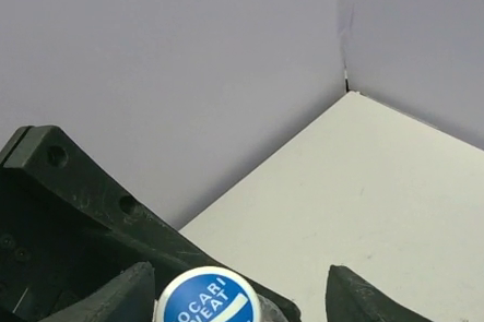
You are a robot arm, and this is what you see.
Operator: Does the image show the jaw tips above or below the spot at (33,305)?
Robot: above
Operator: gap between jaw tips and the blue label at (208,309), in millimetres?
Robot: 22 mm
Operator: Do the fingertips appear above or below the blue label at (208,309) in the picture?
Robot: above
